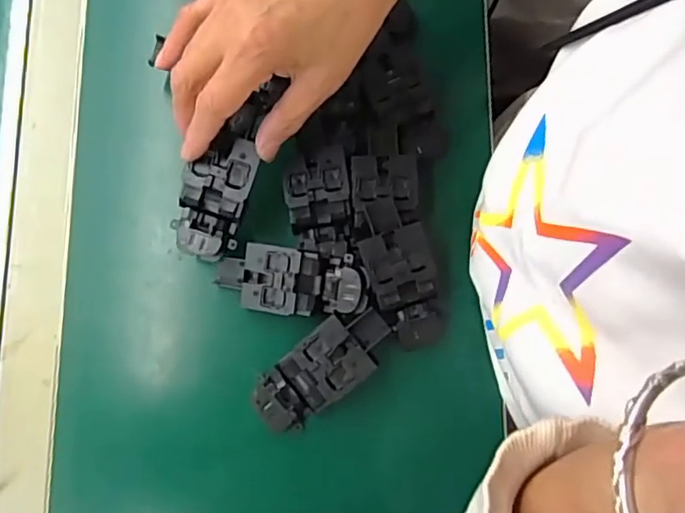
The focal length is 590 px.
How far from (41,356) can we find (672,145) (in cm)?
38.1

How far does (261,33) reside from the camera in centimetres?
29.1

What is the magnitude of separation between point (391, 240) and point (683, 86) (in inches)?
7.63

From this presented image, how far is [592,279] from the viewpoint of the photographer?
266 millimetres

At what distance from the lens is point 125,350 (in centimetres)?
71.2

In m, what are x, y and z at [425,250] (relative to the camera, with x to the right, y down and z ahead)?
(0.054, -0.004, 0.388)

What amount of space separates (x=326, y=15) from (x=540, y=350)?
0.202m

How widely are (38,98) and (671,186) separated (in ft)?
1.303

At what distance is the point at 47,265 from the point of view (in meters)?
0.397

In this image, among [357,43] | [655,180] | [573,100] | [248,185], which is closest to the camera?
[655,180]

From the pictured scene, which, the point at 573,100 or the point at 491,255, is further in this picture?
the point at 491,255

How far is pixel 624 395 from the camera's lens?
0.261 metres

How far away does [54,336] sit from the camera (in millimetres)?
392

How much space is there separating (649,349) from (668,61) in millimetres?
117

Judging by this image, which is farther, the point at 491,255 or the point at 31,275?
the point at 31,275

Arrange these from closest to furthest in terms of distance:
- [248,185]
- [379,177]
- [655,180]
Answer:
[655,180]
[248,185]
[379,177]

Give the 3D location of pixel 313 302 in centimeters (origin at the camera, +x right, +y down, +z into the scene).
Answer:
(-1.9, 3.0, 38.6)

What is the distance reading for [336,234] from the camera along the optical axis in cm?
39.8

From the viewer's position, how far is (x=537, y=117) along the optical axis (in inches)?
11.83

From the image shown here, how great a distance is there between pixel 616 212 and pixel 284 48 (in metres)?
0.175

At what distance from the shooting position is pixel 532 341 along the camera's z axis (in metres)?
0.309

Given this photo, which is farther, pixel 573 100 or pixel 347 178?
pixel 347 178

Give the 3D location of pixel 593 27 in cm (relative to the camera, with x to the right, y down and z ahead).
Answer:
(12.3, -11.3, 29.7)
